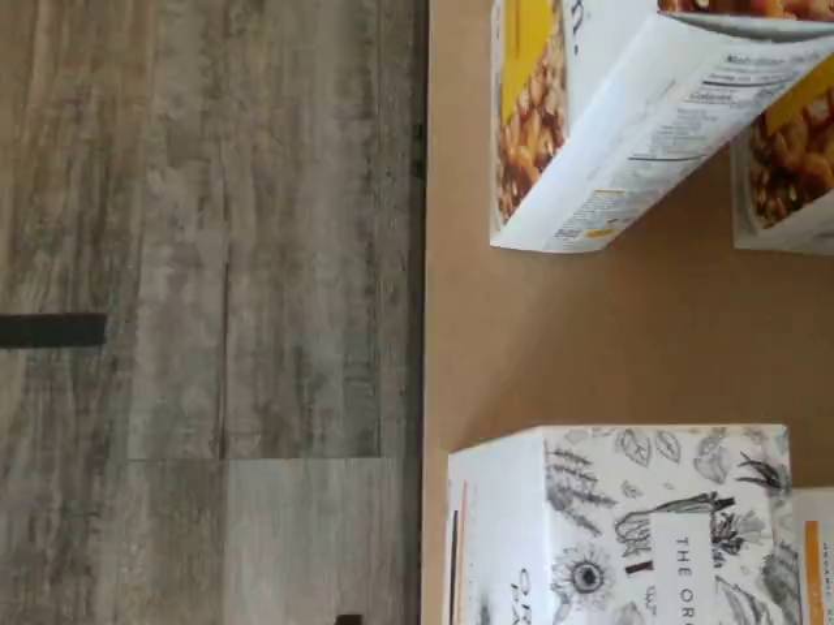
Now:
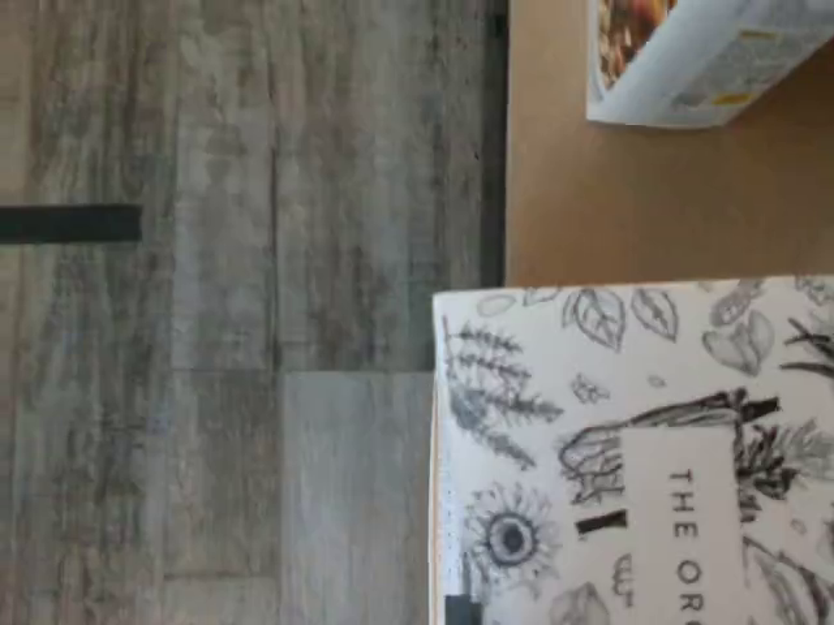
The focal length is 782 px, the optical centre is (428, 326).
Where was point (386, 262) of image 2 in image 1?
[324, 361]
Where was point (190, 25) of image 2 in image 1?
[156, 159]
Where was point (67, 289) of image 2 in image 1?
[35, 389]
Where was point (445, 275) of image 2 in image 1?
[375, 371]
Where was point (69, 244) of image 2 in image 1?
[39, 348]
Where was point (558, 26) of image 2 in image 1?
[466, 171]
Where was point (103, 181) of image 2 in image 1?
[73, 293]
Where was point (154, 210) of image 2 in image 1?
[117, 317]
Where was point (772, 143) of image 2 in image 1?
[640, 266]
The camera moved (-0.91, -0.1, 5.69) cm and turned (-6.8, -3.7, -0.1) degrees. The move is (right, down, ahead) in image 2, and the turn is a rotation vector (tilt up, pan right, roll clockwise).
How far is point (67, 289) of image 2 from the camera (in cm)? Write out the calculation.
Same point in image 1: (35, 389)
Lens distortion: small
With the camera's turn undone = (35, 389) rotated by (6.8, 3.7, 0.1) degrees = (97, 295)
Disparity in x = 97 − 67 = 30 px
Pixels from centre = 97 − 428 = -331 px
Depth = (focal length × move right − pixels from centre × move ahead) ÷ disparity = (782 × (-0.91) − (-331) × 5.69) ÷ 30 = (-711.62 − (-1883.39)) ÷ 30 = 1171.77 ÷ 30 = 39.1 cm
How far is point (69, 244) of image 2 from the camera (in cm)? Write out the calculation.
Same point in image 1: (39, 348)
Lens distortion: small
With the camera's turn undone = (39, 348) rotated by (6.8, 3.7, 0.1) degrees = (99, 255)
Disparity in x = 99 − 69 = 30 px
Pixels from centre = 99 − 428 = -329 px
Depth = (focal length × move right − pixels from centre × move ahead) ÷ disparity = (782 × (-0.91) − (-329) × 5.69) ÷ 30 = (-711.62 − (-1872.01)) ÷ 30 = 1160.39 ÷ 30 = 38.7 cm
